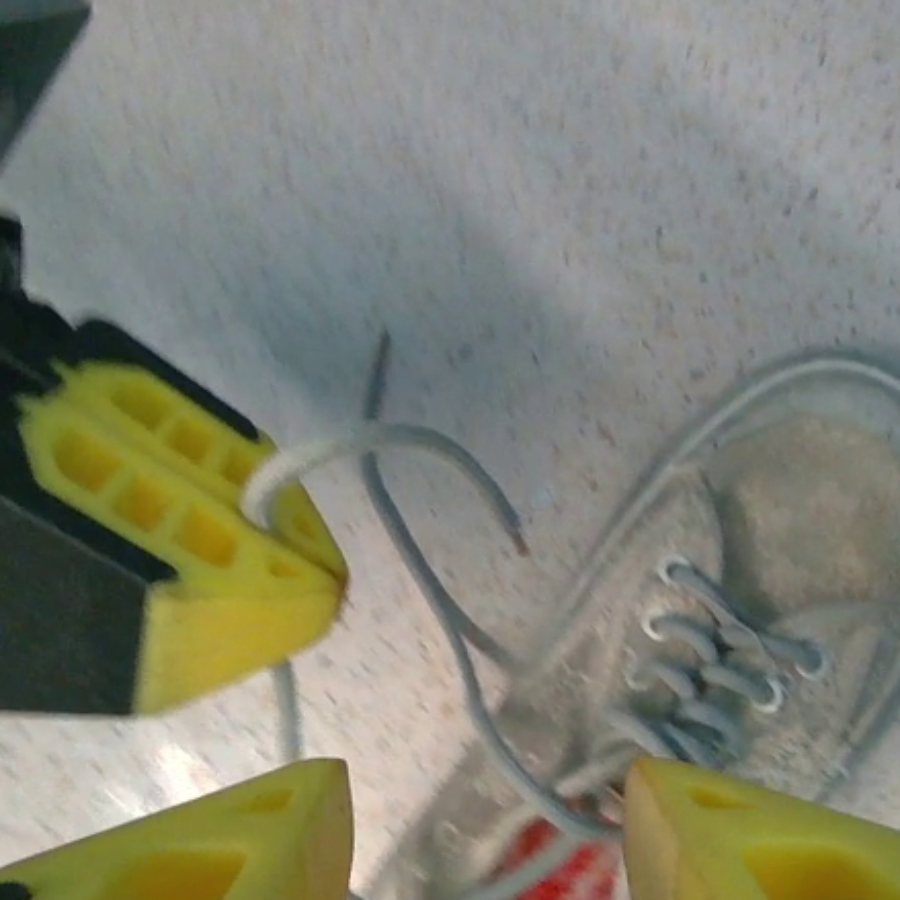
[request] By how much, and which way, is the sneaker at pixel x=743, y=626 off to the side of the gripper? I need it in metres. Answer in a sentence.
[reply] The side-to-side move that centers the gripper on the sneaker at pixel x=743, y=626 is 0.068 metres to the right.
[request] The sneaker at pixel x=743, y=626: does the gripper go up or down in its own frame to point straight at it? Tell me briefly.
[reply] The gripper should go down.
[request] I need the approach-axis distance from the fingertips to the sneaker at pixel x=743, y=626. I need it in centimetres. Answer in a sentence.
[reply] In the pointing direction, the distance still to close between the jaws and the sneaker at pixel x=743, y=626 is 10.5 centimetres.
